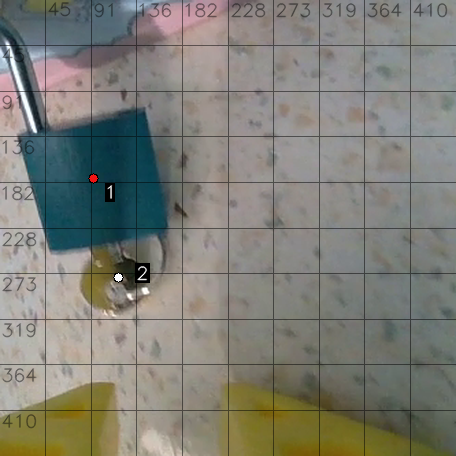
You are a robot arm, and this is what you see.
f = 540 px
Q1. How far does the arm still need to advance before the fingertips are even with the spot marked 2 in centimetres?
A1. 2.5 cm

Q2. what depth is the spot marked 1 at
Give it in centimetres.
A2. 9.7 cm

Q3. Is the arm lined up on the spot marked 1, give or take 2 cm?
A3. No

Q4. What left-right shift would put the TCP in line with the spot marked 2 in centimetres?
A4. 1.0 cm left

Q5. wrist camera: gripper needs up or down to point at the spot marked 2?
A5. Up

